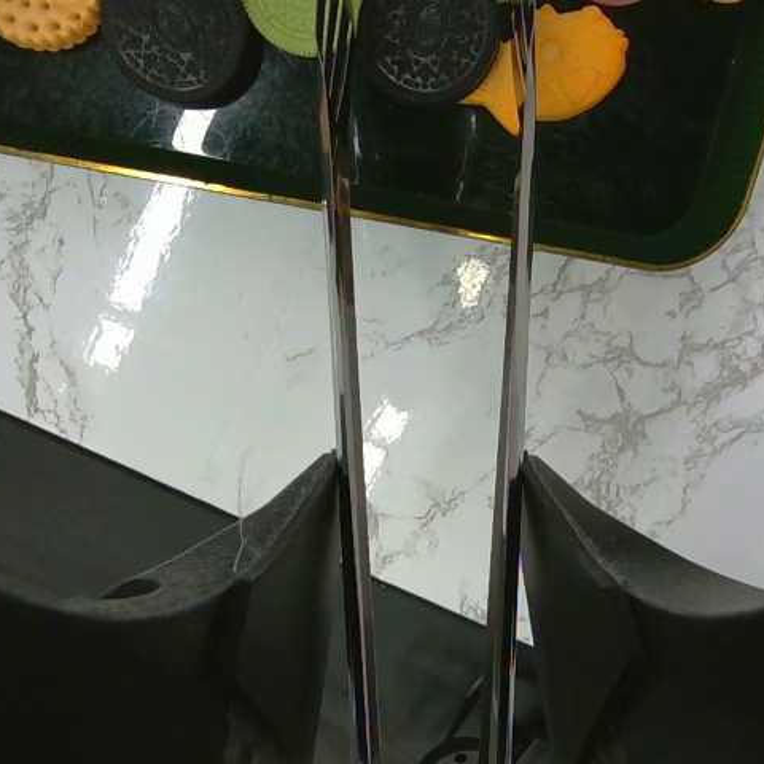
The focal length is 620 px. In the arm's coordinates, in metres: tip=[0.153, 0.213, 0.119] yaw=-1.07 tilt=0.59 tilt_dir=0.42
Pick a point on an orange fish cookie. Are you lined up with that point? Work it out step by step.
Orange fish cookie: pixel (570, 72)
Where the gripper would land: (414, 361)
Error right in the picture ≈ 0.053 m
Error up in the picture ≈ 0.105 m
Picture right, in the arm's axes = (cos(yaw), sin(yaw)) = (cos(-1.07), sin(-1.07)) = (0.480, -0.877)
Picture up, in the arm's axes = (-sin(yaw), cos(yaw)) = (0.877, 0.480)
Move = error right · picture right + error up · picture up = 0.053 · (0.480, -0.877) + 0.105 · (0.877, 0.480) = (0.118, 0.004) m
New position = tip + move = (0.153, 0.213) + (0.118, 0.004) = (0.271, 0.217) m
Length of the move = √(0.118² + 0.004²) = 0.118 m
Lined up (within 0.02 m)? 0.118 ≥ 0.02, so no
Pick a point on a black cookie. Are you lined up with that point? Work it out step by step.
Black cookie: pixel (432, 43)
Where the gripper would land: (414, 361)
Error right in the picture ≈ 0.006 m
Error up in the picture ≈ 0.112 m
Picture right, in the arm's axes = (cos(yaw), sin(yaw)) = (cos(-1.07), sin(-1.07)) = (0.480, -0.877)
Picture up, in the arm's axes = (-sin(yaw), cos(yaw)) = (0.877, 0.480)
Move = error right · picture right + error up · picture up = 0.006 · (0.480, -0.877) + 0.112 · (0.877, 0.480) = (0.101, 0.048) m
New position = tip + move = (0.153, 0.213) + (0.101, 0.048) = (0.254, 0.261) m
Length of the move = √(0.101² + 0.048²) = 0.112 m
Lined up (within 0.02 m)? 0.112 ≥ 0.02, so no
